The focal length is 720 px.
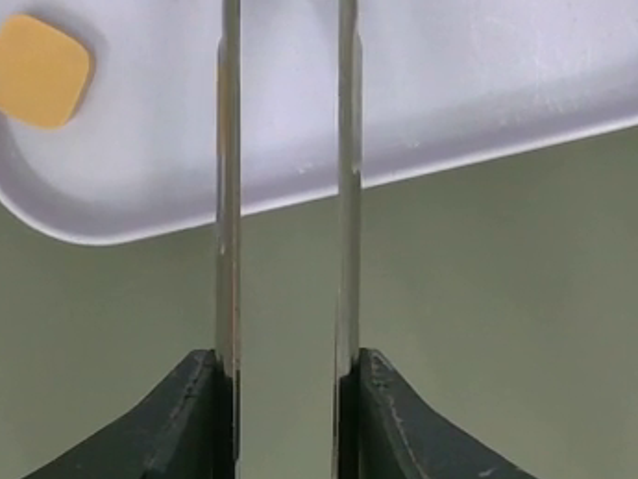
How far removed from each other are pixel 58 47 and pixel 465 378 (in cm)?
16.0

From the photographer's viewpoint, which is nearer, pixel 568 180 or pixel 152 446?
pixel 152 446

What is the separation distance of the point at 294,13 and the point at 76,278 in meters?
0.104

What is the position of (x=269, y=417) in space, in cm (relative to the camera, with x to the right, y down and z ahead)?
(-1.7, 5.9, 23.8)

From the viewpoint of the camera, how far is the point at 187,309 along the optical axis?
22.7cm

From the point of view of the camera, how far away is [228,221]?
0.703 feet

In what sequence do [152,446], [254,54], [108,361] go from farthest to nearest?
[108,361] > [254,54] > [152,446]

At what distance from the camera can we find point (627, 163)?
0.735 feet

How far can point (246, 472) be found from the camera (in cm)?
24.2

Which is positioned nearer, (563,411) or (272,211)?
(272,211)

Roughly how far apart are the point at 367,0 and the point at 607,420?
158mm

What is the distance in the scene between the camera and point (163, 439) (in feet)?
0.307

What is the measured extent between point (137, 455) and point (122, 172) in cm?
14.0

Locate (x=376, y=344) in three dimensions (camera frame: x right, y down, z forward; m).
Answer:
(0.018, 0.034, 0.233)

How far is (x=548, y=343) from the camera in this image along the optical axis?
23.7cm

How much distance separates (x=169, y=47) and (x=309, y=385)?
114 mm

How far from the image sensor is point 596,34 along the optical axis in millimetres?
213

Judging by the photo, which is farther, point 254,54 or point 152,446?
point 254,54

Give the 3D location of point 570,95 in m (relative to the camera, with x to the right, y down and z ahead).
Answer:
(0.073, -0.042, 0.217)

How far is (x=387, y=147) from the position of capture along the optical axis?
0.711 ft

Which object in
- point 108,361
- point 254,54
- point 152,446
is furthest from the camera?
point 108,361

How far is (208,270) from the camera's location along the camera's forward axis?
22.4 centimetres

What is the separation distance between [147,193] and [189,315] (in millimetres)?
41
